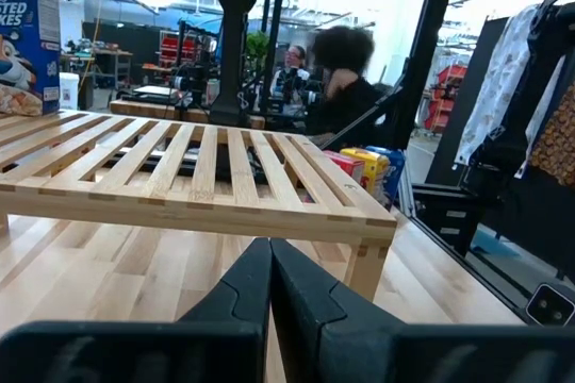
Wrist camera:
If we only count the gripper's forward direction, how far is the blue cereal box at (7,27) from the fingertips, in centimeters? roughly 26.0 centimeters
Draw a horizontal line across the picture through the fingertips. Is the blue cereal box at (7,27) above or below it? above
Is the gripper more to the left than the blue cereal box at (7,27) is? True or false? false
